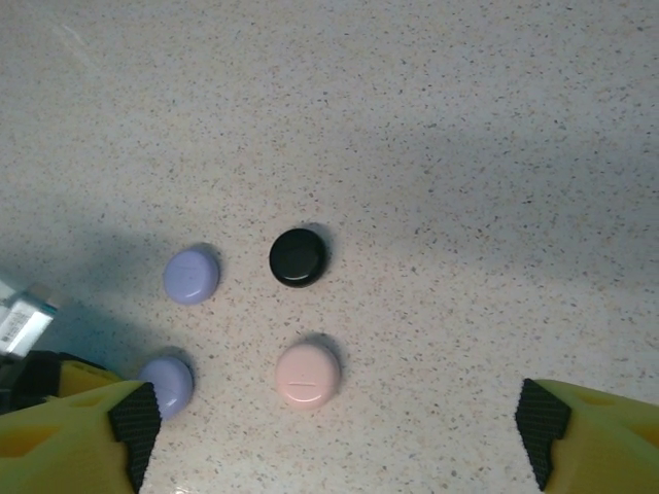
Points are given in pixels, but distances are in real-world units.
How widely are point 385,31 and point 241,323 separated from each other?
0.307 metres

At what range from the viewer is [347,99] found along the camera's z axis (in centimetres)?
37.7

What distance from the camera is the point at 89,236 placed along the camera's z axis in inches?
16.02

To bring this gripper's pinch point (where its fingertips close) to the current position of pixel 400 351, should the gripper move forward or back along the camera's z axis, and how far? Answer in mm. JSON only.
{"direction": "forward", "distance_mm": 208}

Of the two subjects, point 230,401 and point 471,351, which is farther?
point 230,401

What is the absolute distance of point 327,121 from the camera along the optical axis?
37.5 cm

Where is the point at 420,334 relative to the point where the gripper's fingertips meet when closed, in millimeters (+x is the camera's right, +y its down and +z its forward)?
(65, 28, 208)

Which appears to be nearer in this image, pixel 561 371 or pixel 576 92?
pixel 561 371

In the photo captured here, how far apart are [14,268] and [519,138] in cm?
50.7

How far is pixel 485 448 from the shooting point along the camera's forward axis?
26.9cm

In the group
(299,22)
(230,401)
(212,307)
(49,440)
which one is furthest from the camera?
(299,22)

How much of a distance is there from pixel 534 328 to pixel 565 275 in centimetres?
4.5

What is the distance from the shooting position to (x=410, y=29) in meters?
0.382

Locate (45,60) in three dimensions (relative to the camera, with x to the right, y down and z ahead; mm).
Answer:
(-362, -243, 507)

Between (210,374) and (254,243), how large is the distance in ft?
0.381

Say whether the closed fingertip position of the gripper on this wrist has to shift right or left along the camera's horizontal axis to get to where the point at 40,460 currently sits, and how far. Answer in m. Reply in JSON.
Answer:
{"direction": "left", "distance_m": 0.047}

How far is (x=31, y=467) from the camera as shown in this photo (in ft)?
0.198

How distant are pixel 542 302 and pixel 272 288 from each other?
208mm

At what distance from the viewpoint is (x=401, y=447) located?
28.2cm

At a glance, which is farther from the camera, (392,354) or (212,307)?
(212,307)

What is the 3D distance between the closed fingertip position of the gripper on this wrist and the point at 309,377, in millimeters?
207

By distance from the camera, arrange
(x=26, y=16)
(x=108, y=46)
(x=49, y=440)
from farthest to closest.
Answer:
1. (x=26, y=16)
2. (x=108, y=46)
3. (x=49, y=440)

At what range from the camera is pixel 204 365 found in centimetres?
33.6

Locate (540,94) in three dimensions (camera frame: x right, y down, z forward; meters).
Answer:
(0.173, -0.130, 0.331)

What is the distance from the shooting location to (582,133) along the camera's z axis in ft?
1.029

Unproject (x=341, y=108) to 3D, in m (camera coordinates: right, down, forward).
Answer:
(0.010, -0.133, 0.375)

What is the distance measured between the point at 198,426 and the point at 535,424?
29.4 cm
